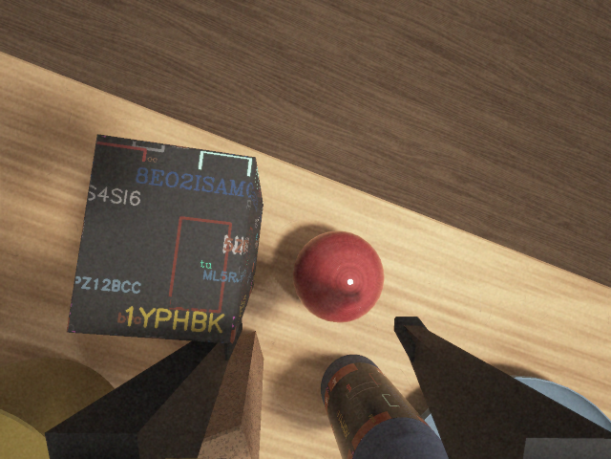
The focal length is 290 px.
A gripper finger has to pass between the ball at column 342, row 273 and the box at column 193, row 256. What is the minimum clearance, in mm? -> 24mm.
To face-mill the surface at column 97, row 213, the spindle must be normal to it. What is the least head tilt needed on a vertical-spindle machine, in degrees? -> 0 deg.
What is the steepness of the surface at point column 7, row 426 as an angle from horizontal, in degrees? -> 0 deg.
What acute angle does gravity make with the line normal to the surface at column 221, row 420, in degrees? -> 90 deg.
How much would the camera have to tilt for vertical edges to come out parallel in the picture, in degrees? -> 82 deg.
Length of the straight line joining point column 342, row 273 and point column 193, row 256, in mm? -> 88mm.
